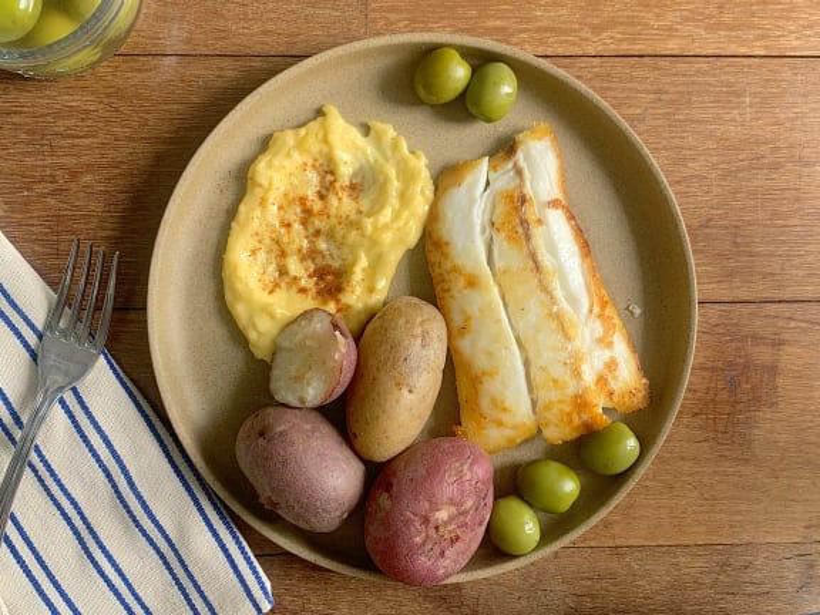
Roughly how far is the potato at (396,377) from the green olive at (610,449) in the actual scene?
Approximately 4.4 inches.
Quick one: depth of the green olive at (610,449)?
Approximately 26.0 inches.
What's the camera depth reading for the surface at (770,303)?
The camera is 27.6 inches from the surface at (770,303).
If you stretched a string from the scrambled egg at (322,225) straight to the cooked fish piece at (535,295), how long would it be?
I'd say 4.2 inches.
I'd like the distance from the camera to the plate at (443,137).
It's about 26.8 inches away.
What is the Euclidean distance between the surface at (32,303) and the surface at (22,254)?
approx 1.1 inches
